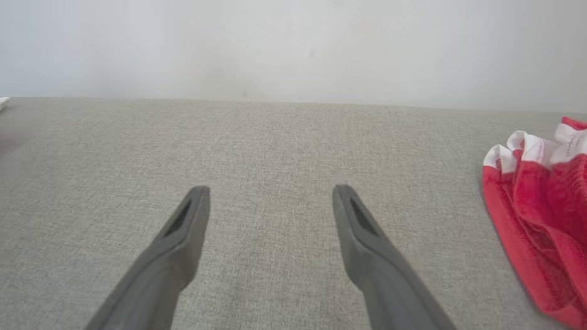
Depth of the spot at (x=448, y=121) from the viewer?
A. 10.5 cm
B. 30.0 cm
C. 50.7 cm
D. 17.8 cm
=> B.
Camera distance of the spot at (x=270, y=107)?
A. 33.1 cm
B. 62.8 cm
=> A.
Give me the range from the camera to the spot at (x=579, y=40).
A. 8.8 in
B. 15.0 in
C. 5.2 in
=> B.
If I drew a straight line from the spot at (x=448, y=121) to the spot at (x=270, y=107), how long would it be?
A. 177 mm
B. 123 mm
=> A.
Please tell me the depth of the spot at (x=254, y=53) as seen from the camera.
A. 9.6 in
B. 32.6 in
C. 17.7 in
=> C.
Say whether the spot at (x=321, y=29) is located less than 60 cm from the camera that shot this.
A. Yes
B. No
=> A.
